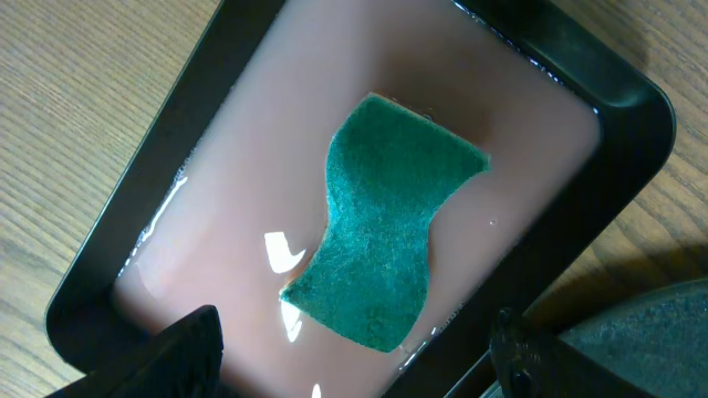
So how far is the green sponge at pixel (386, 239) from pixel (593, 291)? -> 12.7 cm
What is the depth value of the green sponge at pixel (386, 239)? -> 17.5 cm
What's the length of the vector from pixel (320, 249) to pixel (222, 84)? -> 9.6 cm
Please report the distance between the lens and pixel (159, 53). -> 19.0 cm
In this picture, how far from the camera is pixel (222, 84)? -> 17.9 cm
